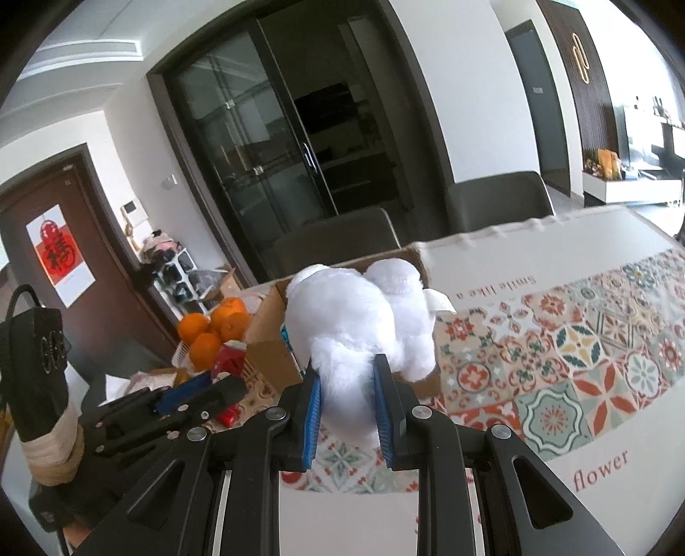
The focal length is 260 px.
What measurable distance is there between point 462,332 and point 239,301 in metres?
0.486

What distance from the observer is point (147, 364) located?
69.5 cm

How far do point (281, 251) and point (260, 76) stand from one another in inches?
48.57

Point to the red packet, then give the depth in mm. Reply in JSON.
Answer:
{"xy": [228, 362], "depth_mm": 167}

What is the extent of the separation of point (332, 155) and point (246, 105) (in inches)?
79.03

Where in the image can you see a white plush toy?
(355, 324)

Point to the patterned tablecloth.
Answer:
(577, 364)

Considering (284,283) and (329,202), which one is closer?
(284,283)

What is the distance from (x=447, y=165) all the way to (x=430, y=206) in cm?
39.3

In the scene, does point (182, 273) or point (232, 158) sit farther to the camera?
point (182, 273)

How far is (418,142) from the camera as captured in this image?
1378 millimetres

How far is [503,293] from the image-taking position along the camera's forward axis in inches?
16.86

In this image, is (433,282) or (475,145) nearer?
(433,282)

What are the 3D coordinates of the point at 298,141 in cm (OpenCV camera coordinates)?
(-27.9, -89.0, 133.6)

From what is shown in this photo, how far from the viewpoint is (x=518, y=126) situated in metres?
1.023

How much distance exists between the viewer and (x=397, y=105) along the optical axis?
126.1cm

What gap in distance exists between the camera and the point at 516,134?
105.5 centimetres

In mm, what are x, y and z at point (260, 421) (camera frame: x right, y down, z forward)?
(-27, 39, 72)

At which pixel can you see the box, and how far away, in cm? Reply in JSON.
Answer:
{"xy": [268, 347], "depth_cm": 29.4}

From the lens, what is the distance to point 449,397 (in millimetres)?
316

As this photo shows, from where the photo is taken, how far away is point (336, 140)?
2.961 m
